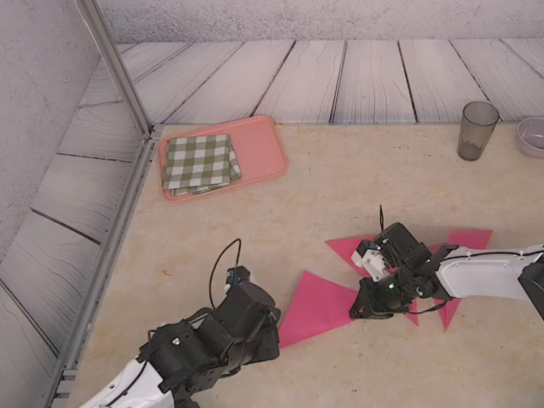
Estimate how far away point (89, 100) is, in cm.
101.0
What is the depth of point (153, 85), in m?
1.181
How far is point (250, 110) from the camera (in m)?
1.244
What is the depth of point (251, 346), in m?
0.675
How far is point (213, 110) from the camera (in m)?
1.241
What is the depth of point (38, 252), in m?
0.837
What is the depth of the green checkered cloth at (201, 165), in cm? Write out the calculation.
Physical size ≈ 18.2 cm
Opposite edges: (164, 169), (238, 161)
Size in the image = √((238 - 164)² + (169 - 161)²) = 74 px
Focal length ≈ 460 px
Depth = focal length × physical size / size in the image = 460 × 18.2 / 74 = 113.1 cm
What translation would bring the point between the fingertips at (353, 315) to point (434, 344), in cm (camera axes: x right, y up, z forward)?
15.1, -4.2, -3.4
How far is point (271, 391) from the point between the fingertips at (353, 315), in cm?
20.0
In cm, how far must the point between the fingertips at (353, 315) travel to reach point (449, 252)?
28.6
